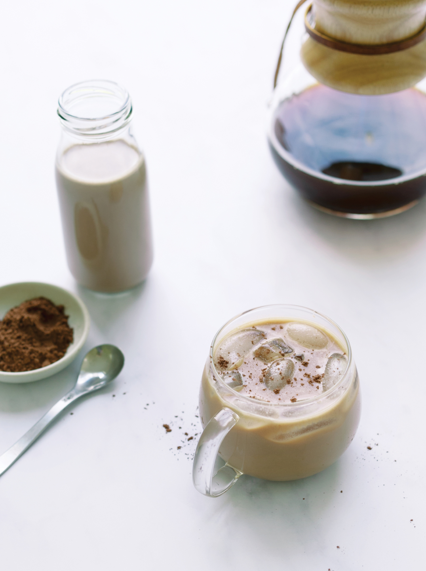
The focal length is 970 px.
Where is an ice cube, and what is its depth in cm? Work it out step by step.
Location: (237, 347)
Edge pixels: (216, 365), (259, 329)
Span in pixels = √((259 − 216)² + (365 − 329)²) = 56 px
Actual span ≈ 3.3 cm
Distance = focal length × actual span / span in pixels = 970 × 3.3 / 56 = 57.2 cm
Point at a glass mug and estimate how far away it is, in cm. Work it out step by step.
Location: (273, 422)
Edge pixels: (196, 488), (348, 345)
Span in pixels = √((348 − 196)² + (488 − 345)²) = 209 px
Actual span ≈ 11.5 cm
Distance = focal length × actual span / span in pixels = 970 × 11.5 / 209 = 53.4 cm
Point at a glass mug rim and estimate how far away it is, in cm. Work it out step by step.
Location: (283, 405)
Edge pixels: (210, 364), (352, 364)
Span in pixels = 352 − 210 = 142 px
Actual span ≈ 7.7 cm
Distance = focal length × actual span / span in pixels = 970 × 7.7 / 142 = 52.6 cm
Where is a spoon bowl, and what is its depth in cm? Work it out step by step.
Location: (99, 368)
Edge pixels: (76, 393), (118, 348)
Span in pixels = √((118 − 76)² + (393 − 348)²) = 62 px
Actual span ≈ 4.0 cm
Distance = focal length × actual span / span in pixels = 970 × 4.0 / 62 = 62.6 cm
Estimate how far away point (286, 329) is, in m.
0.584
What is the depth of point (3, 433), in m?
0.601
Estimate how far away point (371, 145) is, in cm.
70.6
